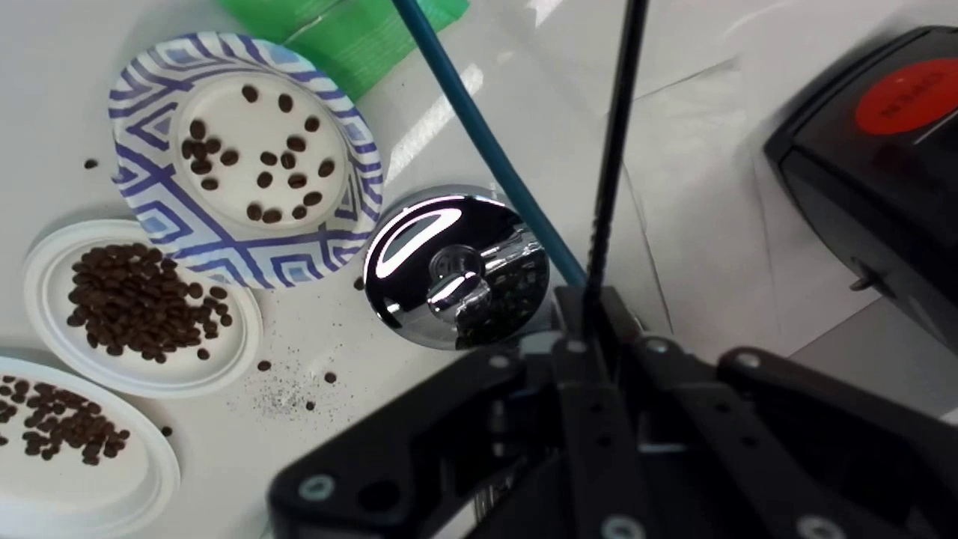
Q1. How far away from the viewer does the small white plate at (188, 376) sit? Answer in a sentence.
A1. The small white plate at (188, 376) appears at a camera distance of 41.6 cm.

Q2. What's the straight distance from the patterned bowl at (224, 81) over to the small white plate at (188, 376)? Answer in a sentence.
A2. The real-world distance between the patterned bowl at (224, 81) and the small white plate at (188, 376) is approximately 22.9 cm.

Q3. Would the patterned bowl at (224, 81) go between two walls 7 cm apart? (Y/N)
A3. N

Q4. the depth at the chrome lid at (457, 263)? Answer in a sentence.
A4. From the lens, the chrome lid at (457, 263) is about 37.1 cm away.

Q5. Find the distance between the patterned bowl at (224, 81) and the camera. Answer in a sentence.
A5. The distance between the lens and the patterned bowl at (224, 81) is 30.8 cm.

